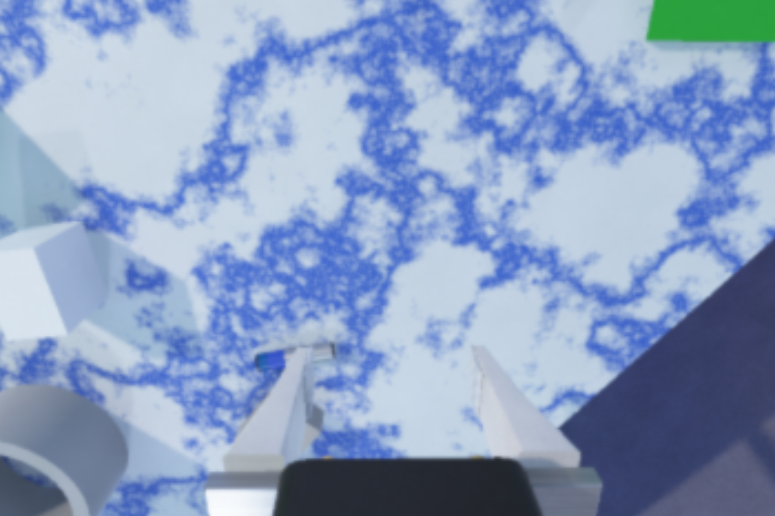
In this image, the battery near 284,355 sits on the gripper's left.
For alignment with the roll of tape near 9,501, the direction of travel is left.
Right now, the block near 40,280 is 16.7 centimeters from the gripper tips.
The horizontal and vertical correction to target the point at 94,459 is 16.2 centimeters left and 10.9 centimeters down.
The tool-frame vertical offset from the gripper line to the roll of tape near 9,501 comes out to 15.4 centimeters down.
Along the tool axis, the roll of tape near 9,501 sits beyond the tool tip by 8.5 centimeters.
